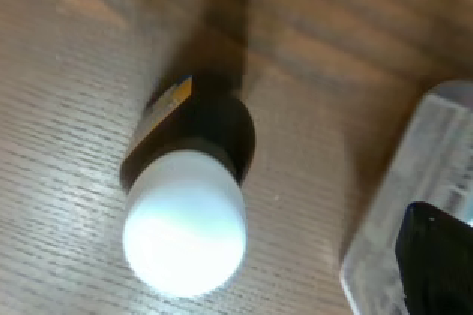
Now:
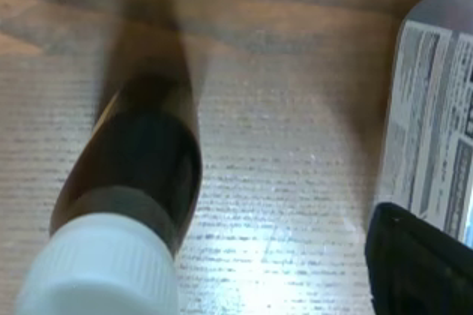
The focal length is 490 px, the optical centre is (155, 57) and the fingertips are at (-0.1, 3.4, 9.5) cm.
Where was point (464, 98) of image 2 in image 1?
[465, 159]
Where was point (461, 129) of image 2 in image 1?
[456, 182]
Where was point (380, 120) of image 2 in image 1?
[381, 168]
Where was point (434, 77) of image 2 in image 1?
[444, 140]
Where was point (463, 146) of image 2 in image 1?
[454, 194]
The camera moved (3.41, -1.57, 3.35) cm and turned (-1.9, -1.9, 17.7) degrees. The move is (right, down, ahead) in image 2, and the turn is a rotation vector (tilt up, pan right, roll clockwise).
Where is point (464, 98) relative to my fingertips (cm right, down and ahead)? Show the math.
In image 1: (465, 159)
Lens distortion: small
Without the rotation = (465, 159) rotated by (1.9, 1.9, -17.7) degrees = (501, 41)
Disparity in y = 41 - 98 = -57 px
Pixels from centre = 41 - 57 = -16 px
Depth = (focal length · move down - pixels from centre · move ahead) / disparity = (490 · (-1.57) - (-16) · 3.35) / (-57) = (-769.3 - (-53.6)) / (-57) = -715.7 / (-57) = 12.6 cm
Right of the camera = (x - centre x) · depth / focal length = (464 - 155) · 12.6 / 490 = 7.9 cm
Down from the camera = (y - centre y) · depth / focal length = (98 - 57) · 12.6 / 490 = 1.1 cm
From the fingertips = (right, down, depth) - fingertips = (7.9, 1.1, 12.6) - (-0.1, 3.4, 9.5) = (8.0, -2.3, 3.1) cm
Between the fingers? no
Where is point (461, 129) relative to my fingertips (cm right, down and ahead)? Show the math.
In image 1: (456, 182)
Lens distortion: small
Without the rotation = (456, 182) rotated by (1.9, 1.9, -17.7) degrees = (499, 66)
Disparity in y = 66 - 129 = -63 px
Pixels from centre = 66 - 57 = 9 px
Depth = (focal length · move down - pixels from centre · move ahead) / disparity = (490 · (-1.57) - 9 · 3.35) / (-63) = (-769.3 - 30.15) / (-63) = -799.45 / (-63) = 12.7 cm
Right of the camera = (x - centre x) · depth / focal length = (461 - 155) · 12.7 / 490 = 7.9 cm
Down from the camera = (y - centre y) · depth / focal length = (129 - 57) · 12.7 / 490 = 1.9 cm
From the fingertips = (right, down, depth) - fingertips = (7.9, 1.9, 12.7) - (-0.1, 3.4, 9.5) = (8.0, -1.5, 3.2) cm
Between the fingers? no
